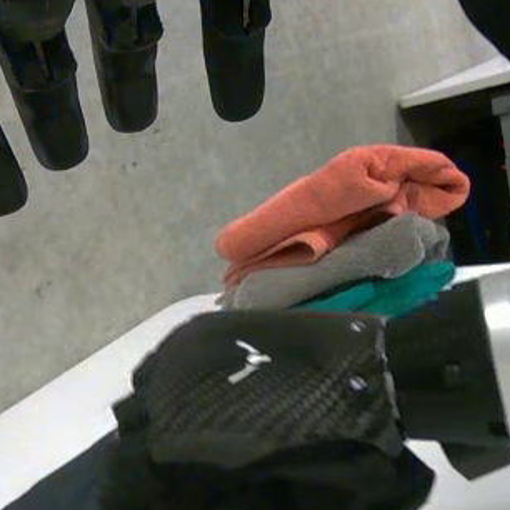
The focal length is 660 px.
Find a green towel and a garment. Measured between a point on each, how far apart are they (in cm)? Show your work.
Green towel: at (379, 295), depth ≈ 60.9 cm
Garment: at (369, 185), depth ≈ 56.2 cm
Offset in the image plane ≈ 9.2 cm
Depth offset = 60.9 - 56.2 = 4.7 cm
Distance = sqrt(offset in the image plane^2 + depth offset^2) = sqrt(9.2^2 + 4.7^2) = 10.3 cm
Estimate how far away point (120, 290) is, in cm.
91.1
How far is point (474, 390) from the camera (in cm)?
22.8
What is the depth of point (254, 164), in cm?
117.2
